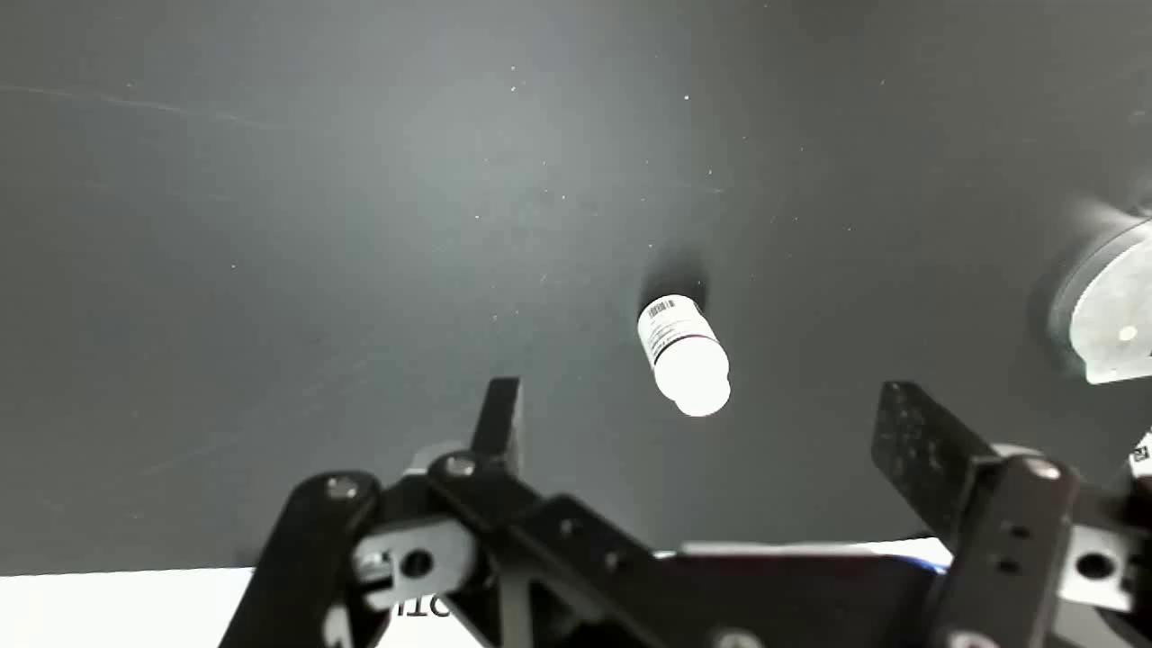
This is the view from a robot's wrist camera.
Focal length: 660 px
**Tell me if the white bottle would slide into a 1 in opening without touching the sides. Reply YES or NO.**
NO

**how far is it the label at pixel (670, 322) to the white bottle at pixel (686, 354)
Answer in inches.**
1.5

